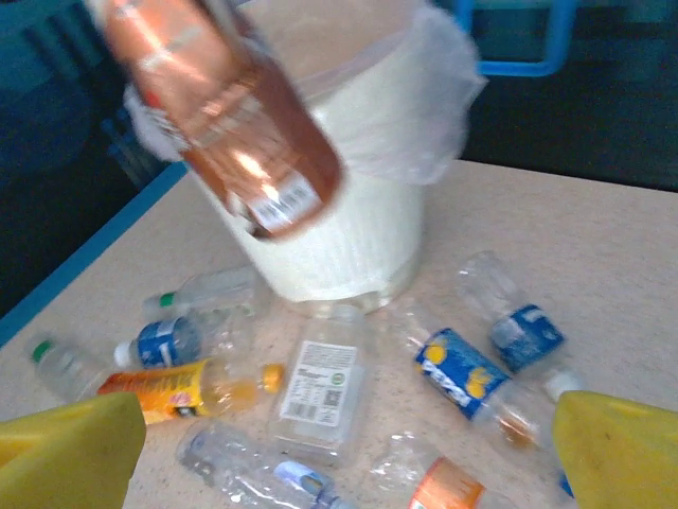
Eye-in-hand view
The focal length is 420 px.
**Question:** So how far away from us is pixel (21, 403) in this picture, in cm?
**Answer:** about 53.7 cm

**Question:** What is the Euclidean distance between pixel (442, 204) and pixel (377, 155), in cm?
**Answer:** about 31.3 cm

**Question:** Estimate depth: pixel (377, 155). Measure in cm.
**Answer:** about 32.2 cm

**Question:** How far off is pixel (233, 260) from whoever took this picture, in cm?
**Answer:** about 62.5 cm

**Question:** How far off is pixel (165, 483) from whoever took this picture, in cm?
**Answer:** about 43.0 cm

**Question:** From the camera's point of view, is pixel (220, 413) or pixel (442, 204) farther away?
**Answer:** pixel (442, 204)

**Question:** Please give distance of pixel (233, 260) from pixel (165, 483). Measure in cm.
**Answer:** about 30.4 cm

